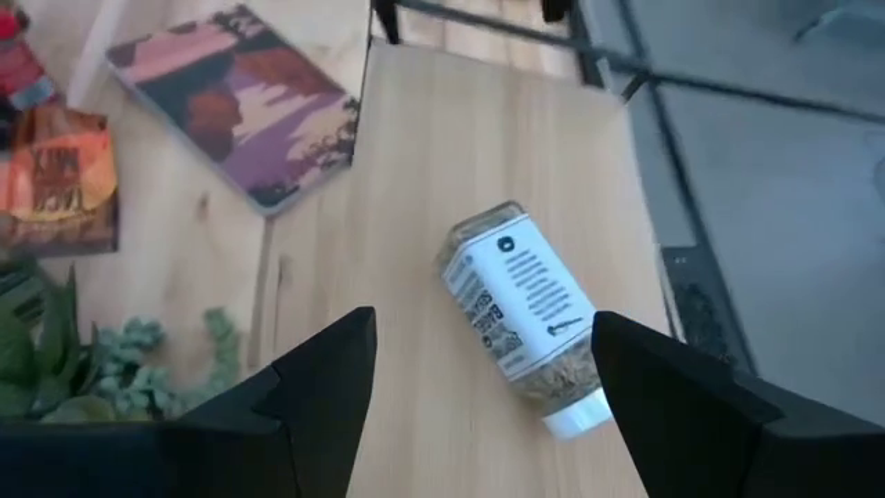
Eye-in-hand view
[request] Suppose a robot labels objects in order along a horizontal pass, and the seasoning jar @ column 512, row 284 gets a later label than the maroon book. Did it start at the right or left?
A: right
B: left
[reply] B: left
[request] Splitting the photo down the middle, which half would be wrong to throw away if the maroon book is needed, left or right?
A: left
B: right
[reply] A: left
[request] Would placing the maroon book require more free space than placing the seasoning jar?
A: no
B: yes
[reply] B: yes
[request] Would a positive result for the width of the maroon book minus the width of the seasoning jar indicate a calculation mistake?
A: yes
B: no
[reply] B: no
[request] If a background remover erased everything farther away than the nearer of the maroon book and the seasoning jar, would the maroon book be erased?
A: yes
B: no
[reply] A: yes
